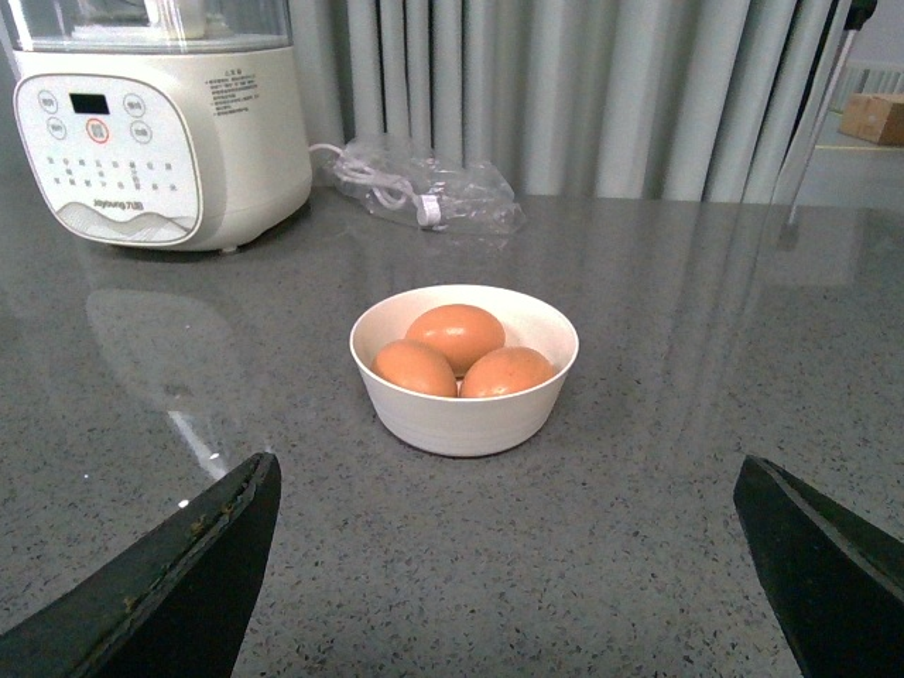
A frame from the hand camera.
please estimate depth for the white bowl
about 26 cm
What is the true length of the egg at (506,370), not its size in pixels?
about 4 cm
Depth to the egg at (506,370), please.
about 27 cm
